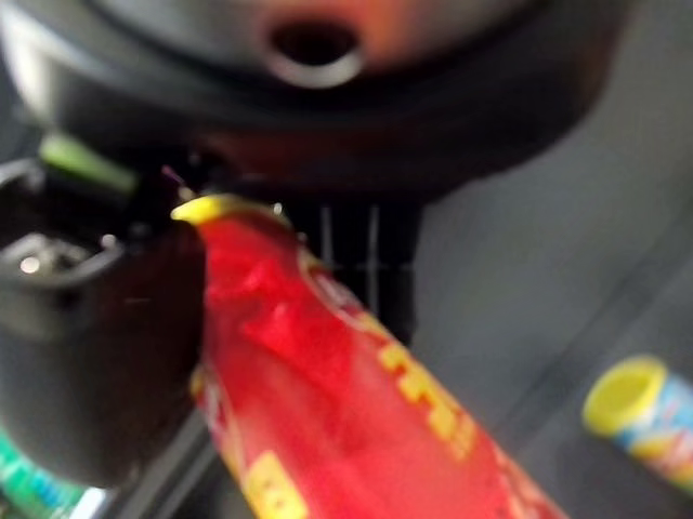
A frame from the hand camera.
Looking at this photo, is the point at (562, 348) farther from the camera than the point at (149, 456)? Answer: Yes.
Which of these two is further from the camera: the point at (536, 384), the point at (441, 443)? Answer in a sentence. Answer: The more distant is the point at (536, 384).
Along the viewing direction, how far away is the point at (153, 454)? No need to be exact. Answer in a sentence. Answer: The point at (153, 454) sits about 8 cm away.
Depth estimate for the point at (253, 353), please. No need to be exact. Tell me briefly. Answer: Approximately 8 cm.
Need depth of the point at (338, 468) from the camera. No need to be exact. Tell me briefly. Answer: 7 cm, roughly.
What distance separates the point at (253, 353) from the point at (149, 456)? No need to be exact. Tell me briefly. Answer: Just about 4 cm.
